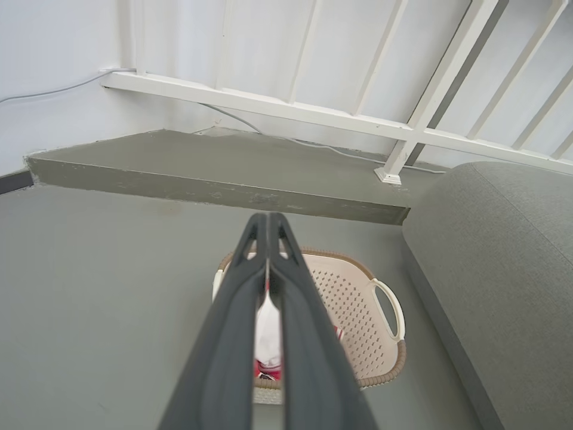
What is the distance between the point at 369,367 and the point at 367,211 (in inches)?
19.19

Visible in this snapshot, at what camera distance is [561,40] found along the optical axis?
0.86m

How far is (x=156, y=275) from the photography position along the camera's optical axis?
0.58 metres

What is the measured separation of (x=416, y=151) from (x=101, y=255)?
107.3cm

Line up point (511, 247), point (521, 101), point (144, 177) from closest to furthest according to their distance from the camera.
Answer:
point (511, 247) → point (144, 177) → point (521, 101)

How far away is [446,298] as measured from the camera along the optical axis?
22.74 inches

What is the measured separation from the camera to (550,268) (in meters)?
0.44

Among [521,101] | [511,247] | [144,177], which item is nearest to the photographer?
[511,247]

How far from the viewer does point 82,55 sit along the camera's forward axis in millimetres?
581

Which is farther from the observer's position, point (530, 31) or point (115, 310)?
point (530, 31)

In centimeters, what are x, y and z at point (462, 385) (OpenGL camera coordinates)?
(31.7, -30.7, -55.3)

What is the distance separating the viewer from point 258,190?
77.8 cm

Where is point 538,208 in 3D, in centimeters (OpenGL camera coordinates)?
(41.0, 1.2, -50.3)

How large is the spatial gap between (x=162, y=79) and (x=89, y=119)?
0.700 feet

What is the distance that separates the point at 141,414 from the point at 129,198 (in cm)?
49.1

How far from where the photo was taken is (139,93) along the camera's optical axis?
745 millimetres

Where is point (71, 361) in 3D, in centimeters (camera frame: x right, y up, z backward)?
(-33.5, -23.1, -42.4)

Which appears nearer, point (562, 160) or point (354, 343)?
point (354, 343)

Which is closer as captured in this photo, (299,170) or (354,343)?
(354,343)

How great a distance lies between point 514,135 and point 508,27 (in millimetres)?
353

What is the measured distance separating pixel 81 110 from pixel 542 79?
133.4 centimetres

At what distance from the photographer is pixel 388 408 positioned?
51.3 centimetres

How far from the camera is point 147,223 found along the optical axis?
0.67 meters
